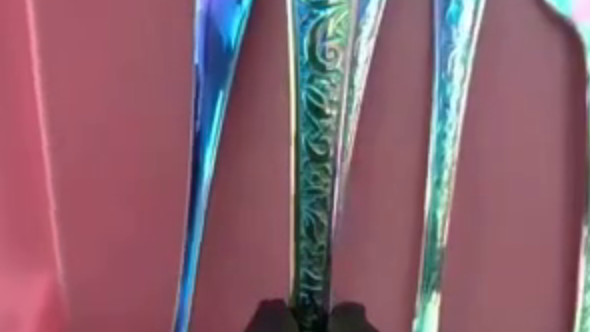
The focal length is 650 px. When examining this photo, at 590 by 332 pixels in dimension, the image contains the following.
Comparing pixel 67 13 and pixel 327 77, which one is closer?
pixel 327 77

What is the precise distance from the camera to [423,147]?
0.535 feet

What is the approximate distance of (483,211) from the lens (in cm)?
16.2

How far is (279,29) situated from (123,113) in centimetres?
4.8

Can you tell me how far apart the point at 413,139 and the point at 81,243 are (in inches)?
3.80

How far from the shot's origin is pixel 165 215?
0.176 m

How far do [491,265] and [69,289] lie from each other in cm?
11.7

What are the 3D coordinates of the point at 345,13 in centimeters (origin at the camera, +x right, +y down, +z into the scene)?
(0.7, -2.2, 9.6)

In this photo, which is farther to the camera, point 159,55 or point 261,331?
point 159,55

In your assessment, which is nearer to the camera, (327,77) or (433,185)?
(327,77)

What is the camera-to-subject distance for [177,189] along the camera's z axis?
0.572ft

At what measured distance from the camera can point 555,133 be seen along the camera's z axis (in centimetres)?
15.8

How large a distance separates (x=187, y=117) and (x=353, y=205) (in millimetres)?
50

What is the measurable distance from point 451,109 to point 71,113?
102mm

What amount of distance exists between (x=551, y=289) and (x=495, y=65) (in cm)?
5.6

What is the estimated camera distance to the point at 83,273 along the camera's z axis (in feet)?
0.594

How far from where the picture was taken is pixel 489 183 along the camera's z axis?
0.530 ft

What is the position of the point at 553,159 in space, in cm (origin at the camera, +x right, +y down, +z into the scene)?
(6.1, -0.1, 15.9)

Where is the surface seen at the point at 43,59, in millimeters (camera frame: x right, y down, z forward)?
(-71, -30, 178)

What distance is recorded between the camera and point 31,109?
17.8 centimetres

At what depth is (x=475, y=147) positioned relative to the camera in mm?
161
